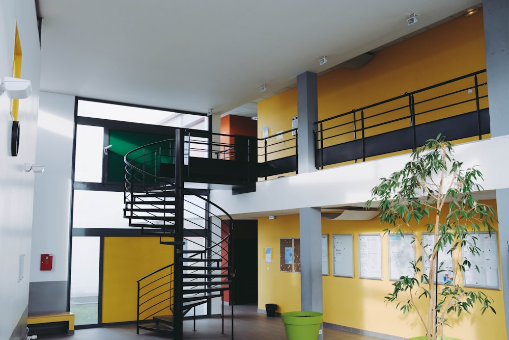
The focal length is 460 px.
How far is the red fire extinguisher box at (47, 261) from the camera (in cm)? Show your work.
Endpoints: (46, 253), (46, 270)
Real size ≈ 36.1 cm
Size in pixels = 270 - 253 = 17 px
Distance from the camera = focal length × real size / size in pixels = 460 × 36.1 / 17 = 976.8 cm
